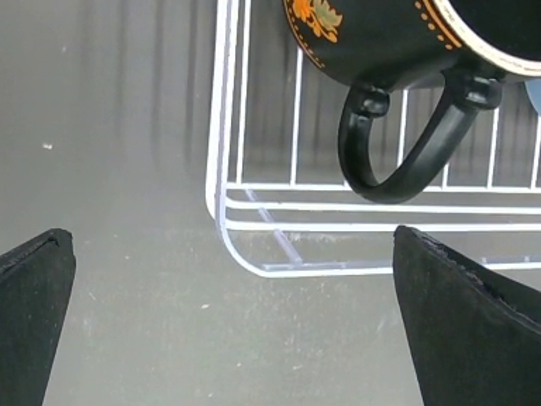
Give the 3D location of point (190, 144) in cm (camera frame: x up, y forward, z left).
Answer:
(3.1, 28.9, 4.2)

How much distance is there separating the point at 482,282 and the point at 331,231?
21.4cm

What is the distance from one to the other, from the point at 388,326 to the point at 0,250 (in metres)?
0.223

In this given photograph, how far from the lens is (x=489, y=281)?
0.107 metres

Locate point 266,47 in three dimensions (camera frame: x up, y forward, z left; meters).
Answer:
(0.084, 0.292, 0.002)

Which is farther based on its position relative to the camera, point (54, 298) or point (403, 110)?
point (403, 110)

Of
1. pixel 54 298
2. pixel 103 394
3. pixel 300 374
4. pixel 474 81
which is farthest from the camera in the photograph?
pixel 300 374

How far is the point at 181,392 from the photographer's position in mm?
309

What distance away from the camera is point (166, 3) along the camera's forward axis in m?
0.274

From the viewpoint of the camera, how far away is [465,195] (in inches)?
13.33

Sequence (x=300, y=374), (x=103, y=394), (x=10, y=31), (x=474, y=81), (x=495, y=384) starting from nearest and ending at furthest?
1. (x=495, y=384)
2. (x=474, y=81)
3. (x=10, y=31)
4. (x=103, y=394)
5. (x=300, y=374)

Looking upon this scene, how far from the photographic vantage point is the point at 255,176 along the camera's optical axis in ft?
0.991

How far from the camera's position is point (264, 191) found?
0.999 ft

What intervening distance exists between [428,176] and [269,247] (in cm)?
11.6

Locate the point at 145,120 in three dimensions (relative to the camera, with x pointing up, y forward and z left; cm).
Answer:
(4.3, 28.0, 6.5)

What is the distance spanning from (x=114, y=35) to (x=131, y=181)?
7.5cm

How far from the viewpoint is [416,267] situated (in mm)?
134

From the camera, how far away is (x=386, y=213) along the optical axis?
0.326 meters

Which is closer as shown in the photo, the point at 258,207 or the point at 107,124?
the point at 107,124

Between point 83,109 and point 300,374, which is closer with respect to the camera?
point 83,109

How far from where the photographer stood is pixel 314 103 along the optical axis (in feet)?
0.997

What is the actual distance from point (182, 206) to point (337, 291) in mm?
104

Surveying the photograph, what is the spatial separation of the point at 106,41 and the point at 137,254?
0.365 ft
